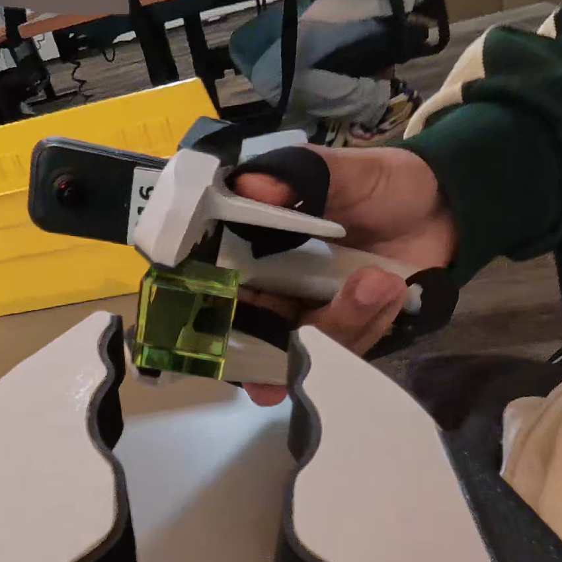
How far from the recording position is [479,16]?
4.22m

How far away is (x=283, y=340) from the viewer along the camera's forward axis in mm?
201

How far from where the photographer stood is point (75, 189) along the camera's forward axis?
0.836 ft

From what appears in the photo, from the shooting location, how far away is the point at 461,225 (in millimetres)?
277

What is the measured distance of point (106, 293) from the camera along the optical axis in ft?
1.36

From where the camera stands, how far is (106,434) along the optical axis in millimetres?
94
